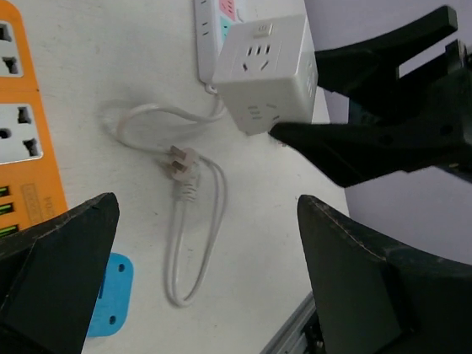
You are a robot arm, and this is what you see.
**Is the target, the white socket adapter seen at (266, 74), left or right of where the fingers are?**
right

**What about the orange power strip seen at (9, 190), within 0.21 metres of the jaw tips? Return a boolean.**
true

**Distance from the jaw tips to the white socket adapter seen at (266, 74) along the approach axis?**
98 millimetres

